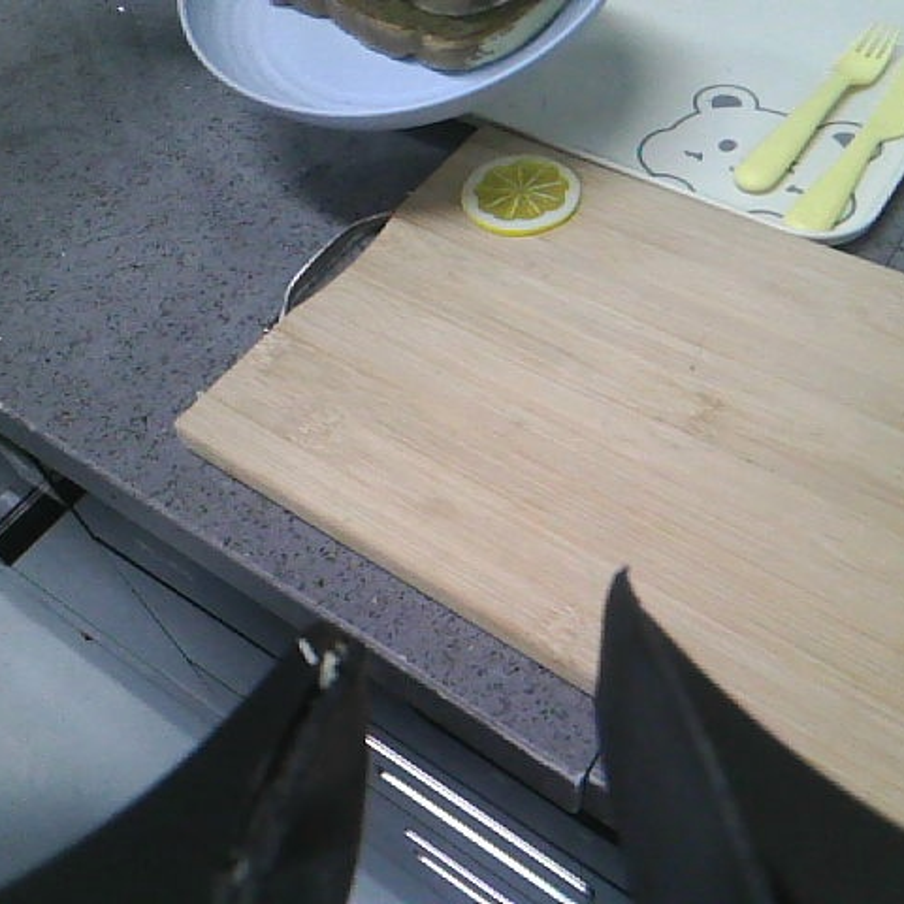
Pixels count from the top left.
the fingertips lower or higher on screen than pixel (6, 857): higher
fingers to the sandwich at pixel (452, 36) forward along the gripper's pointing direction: 16 in
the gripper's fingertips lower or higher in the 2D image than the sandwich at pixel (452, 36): lower
